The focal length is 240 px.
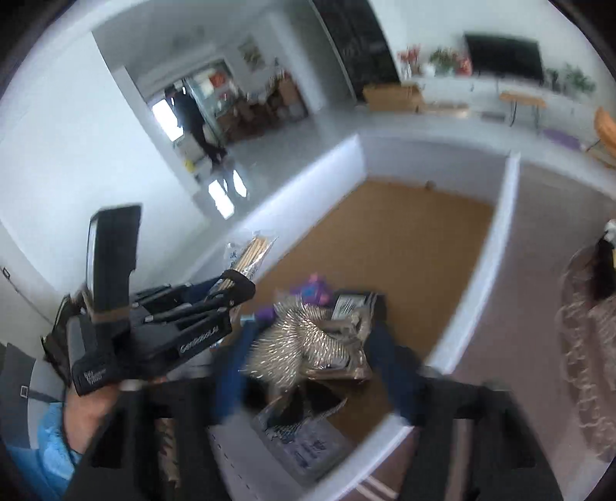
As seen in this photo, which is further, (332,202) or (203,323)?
(332,202)

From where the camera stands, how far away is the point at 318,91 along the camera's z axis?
11.339 feet

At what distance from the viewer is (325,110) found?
143.25 inches

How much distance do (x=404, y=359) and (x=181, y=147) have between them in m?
4.859

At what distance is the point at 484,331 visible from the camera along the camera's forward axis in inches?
7.93

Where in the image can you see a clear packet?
(300,443)

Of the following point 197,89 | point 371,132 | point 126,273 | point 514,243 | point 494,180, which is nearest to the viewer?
point 126,273

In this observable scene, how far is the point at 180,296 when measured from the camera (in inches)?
6.88

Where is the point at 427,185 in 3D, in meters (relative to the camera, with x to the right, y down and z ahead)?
(0.219, -0.149, 0.391)

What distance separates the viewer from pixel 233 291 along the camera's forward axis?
163mm

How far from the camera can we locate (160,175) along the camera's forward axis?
1637 millimetres

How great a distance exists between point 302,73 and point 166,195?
3345 mm

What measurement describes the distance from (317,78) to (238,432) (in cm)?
461.6

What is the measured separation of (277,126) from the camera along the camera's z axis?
3.988 m

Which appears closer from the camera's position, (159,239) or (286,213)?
(286,213)

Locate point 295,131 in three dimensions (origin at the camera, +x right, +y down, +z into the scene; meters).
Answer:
(-0.242, -2.043, 3.249)

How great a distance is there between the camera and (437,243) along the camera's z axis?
30.2 centimetres

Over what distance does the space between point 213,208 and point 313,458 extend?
103.67 inches
